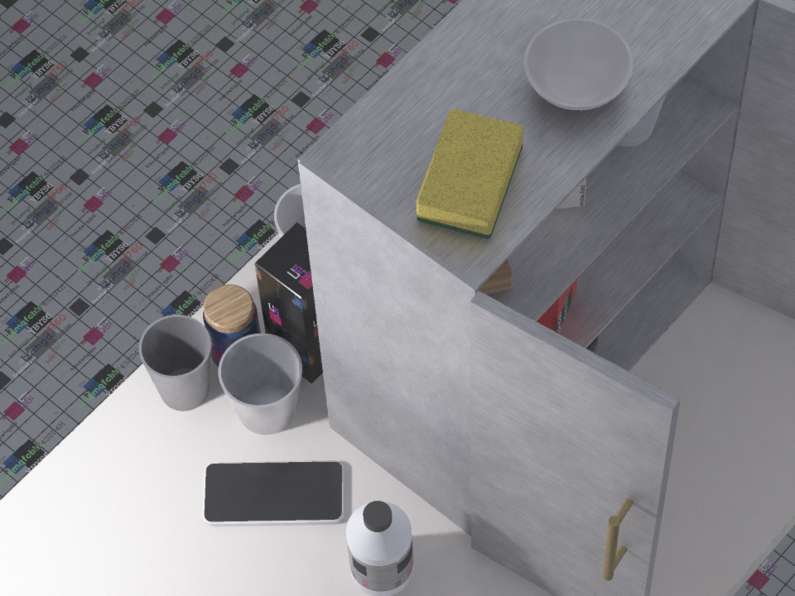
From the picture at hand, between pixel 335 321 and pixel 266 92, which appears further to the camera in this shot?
pixel 266 92

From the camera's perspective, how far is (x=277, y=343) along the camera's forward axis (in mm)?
2659

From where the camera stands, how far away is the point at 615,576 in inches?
96.48

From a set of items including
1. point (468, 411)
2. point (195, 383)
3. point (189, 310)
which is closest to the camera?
point (468, 411)

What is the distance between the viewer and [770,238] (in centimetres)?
263.8

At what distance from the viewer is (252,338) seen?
2657 mm

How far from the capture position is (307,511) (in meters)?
2.641

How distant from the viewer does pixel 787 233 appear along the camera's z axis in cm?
261.1

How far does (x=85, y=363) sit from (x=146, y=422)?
43.07 inches

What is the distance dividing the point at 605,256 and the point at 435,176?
45.4 cm

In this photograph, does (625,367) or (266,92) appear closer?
(625,367)

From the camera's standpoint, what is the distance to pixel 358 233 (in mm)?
2250

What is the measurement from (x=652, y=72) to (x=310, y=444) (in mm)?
657

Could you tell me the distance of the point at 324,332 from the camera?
249.8cm

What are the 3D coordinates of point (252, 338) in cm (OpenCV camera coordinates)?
(-16.0, 4.5, 265.7)

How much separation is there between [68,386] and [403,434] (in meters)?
1.320

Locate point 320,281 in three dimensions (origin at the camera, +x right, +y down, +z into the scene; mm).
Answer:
(-76, -16, 2403)
